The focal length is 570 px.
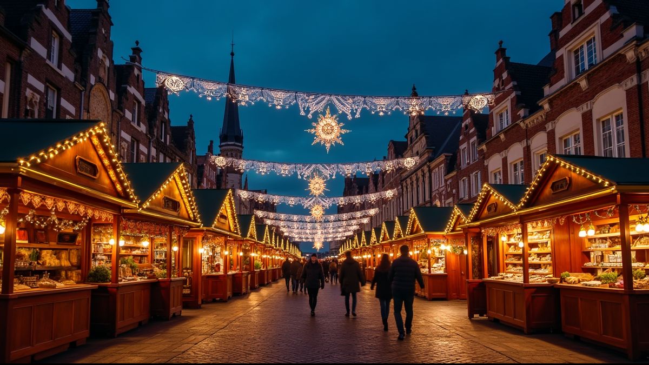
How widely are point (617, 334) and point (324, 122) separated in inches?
438

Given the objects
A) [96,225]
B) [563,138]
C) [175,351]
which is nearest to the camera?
[175,351]

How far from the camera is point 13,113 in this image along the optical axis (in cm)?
1717

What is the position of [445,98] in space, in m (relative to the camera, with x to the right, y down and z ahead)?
(4.11, -2.84, 19.12)

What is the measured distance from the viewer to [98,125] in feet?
35.4

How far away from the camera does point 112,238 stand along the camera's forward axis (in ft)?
42.7

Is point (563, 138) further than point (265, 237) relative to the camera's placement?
No

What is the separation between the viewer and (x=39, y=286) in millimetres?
9914

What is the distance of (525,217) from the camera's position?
530 inches

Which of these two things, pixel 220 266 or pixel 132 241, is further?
pixel 220 266

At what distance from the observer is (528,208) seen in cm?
1286

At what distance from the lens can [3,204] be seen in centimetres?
1103

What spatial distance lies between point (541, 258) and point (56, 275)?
1332cm

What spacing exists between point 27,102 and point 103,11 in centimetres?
853

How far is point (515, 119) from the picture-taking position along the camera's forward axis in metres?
27.7

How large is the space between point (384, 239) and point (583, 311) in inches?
986

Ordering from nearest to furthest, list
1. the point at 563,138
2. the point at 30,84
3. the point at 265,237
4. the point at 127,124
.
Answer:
the point at 30,84
the point at 563,138
the point at 127,124
the point at 265,237

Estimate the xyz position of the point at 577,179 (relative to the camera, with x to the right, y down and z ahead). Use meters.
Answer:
(4.97, -0.06, 11.12)

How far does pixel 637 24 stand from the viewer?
56.8ft

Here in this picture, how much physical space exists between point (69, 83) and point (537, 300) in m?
17.8

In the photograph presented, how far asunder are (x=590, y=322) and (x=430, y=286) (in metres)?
12.5

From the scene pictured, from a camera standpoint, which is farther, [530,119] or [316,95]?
[530,119]

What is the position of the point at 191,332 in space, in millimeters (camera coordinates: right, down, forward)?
(-2985, 3368, 12711)
